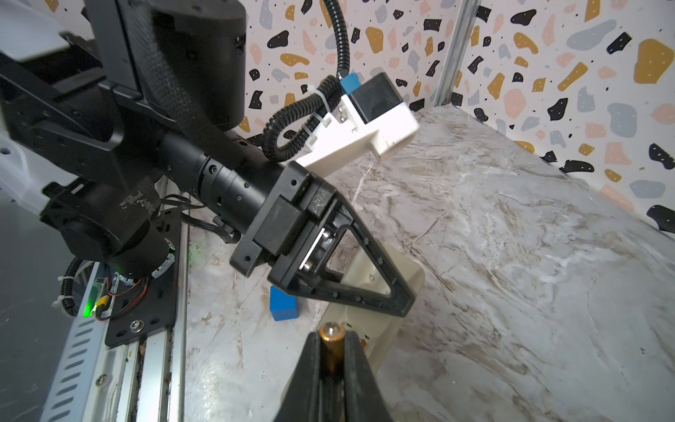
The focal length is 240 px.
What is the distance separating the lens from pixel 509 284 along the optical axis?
0.323 metres

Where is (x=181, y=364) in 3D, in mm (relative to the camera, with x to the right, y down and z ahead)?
(-168, 163, 265)

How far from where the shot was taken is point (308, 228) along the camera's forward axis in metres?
0.146

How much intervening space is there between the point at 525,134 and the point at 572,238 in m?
0.295

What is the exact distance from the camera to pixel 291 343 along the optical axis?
276 mm

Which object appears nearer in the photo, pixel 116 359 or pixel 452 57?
pixel 116 359

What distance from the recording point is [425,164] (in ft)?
1.650

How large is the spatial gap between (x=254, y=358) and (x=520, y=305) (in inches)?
13.09

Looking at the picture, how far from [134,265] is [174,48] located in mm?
290

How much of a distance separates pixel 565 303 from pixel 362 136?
356 millimetres

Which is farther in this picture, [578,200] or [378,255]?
[578,200]

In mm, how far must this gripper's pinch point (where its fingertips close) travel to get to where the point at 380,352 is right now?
104

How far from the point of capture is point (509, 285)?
322mm

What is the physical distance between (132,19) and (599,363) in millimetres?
476

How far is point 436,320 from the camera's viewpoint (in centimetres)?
29.1

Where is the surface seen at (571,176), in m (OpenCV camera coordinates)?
(0.507, -0.064, 0.503)

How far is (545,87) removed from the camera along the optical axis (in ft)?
1.662

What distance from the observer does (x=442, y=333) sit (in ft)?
0.926

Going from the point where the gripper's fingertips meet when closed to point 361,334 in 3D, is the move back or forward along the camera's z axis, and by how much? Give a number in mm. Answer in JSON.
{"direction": "forward", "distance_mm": 76}

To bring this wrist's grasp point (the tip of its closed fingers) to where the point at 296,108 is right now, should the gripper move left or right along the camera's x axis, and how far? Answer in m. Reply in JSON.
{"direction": "left", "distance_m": 0.021}

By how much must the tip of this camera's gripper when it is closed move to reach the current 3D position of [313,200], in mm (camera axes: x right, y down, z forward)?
(-10, -55, 43)

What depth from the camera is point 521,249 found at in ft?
1.179

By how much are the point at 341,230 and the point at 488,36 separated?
707 millimetres

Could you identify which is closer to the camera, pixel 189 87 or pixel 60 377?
pixel 189 87

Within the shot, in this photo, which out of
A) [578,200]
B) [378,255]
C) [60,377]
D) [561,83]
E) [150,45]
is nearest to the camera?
[150,45]

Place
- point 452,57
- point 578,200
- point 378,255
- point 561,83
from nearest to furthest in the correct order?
point 378,255 < point 578,200 < point 561,83 < point 452,57

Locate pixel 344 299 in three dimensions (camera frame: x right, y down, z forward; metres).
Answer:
(0.008, 0.056, 0.155)
